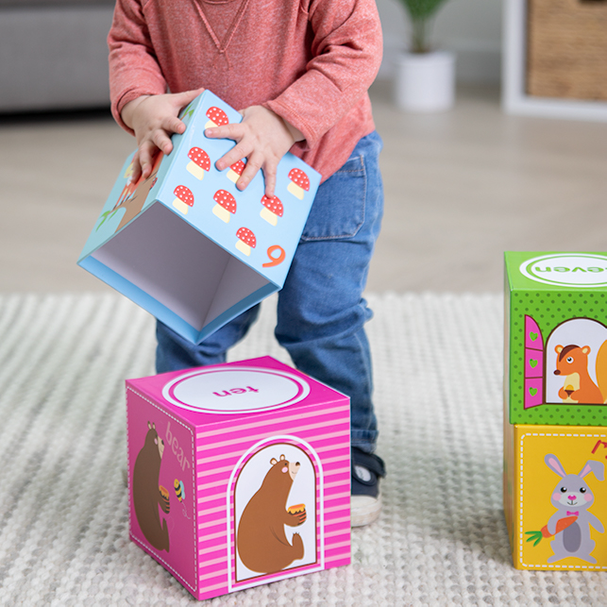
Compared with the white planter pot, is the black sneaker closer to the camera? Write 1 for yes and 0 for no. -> 1
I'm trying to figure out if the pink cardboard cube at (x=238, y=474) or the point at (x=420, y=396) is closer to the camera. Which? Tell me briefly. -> Looks like the pink cardboard cube at (x=238, y=474).
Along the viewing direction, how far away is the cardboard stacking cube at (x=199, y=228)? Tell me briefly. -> Somewhere near 111 cm.
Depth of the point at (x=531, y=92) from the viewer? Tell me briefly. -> About 307 cm from the camera.
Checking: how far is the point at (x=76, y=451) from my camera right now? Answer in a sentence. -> The camera is 142 cm from the point at (x=76, y=451).
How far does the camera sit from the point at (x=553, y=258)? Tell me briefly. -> Maybe 123 cm.
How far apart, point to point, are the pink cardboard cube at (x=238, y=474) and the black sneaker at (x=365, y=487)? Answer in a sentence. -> It comes to 18 cm.
